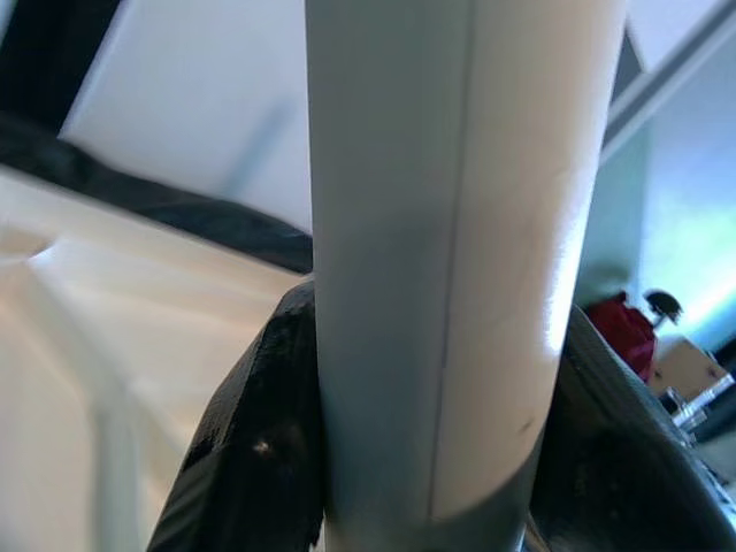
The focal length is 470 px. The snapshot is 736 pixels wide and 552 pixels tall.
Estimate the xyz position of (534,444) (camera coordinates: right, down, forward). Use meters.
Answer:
(0.021, 0.022, 0.060)

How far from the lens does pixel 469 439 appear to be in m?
0.06

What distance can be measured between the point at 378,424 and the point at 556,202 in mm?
34

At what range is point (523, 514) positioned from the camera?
0.07 meters

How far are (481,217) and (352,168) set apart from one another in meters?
0.02

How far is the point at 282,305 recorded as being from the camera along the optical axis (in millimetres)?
74

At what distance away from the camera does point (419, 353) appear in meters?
0.06

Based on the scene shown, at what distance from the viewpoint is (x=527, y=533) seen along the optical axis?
6.8 centimetres

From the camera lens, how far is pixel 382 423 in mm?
58

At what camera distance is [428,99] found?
52 millimetres

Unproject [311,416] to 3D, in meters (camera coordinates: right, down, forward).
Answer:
(-0.008, 0.018, 0.061)

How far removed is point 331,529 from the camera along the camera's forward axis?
6.9 centimetres

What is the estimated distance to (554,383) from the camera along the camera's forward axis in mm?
61

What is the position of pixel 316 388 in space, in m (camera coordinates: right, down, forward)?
(-0.008, 0.015, 0.064)

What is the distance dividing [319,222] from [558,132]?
0.03 m

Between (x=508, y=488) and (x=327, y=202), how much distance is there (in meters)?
0.04
